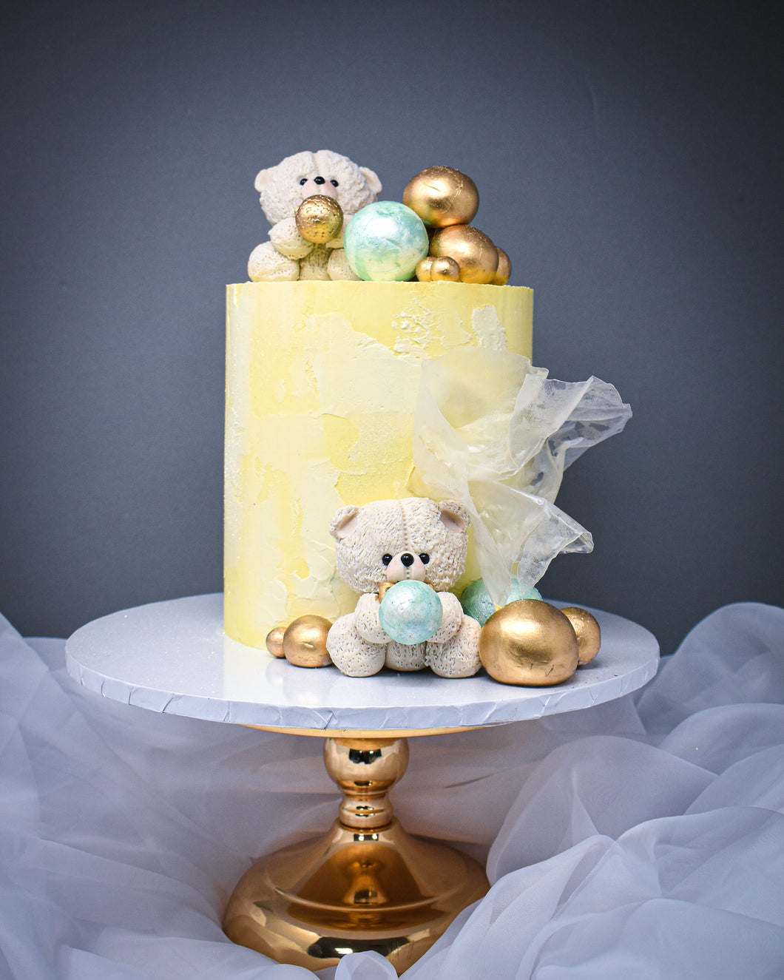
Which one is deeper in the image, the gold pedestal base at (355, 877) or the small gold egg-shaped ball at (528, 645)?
The gold pedestal base

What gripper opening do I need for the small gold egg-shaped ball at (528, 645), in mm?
44 millimeters

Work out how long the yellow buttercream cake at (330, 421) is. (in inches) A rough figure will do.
7 inches

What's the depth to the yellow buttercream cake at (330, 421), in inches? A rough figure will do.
30 inches

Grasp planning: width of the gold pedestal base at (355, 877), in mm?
122 millimeters

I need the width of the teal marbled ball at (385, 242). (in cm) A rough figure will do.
4 centimeters

